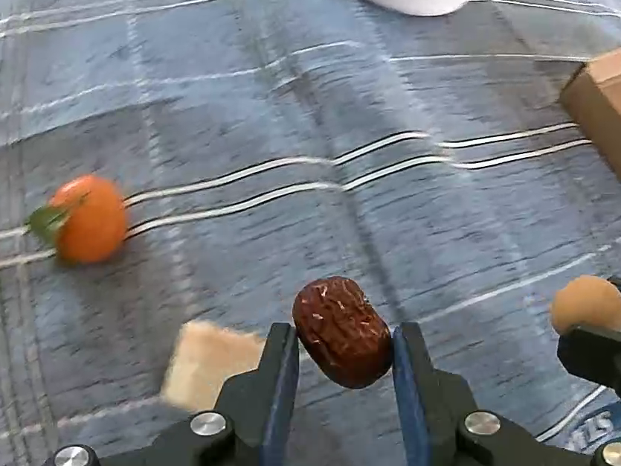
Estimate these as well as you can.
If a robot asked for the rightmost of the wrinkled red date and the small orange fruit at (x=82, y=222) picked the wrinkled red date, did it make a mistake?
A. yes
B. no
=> B
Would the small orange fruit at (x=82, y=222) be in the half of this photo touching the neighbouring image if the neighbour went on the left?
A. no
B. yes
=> B
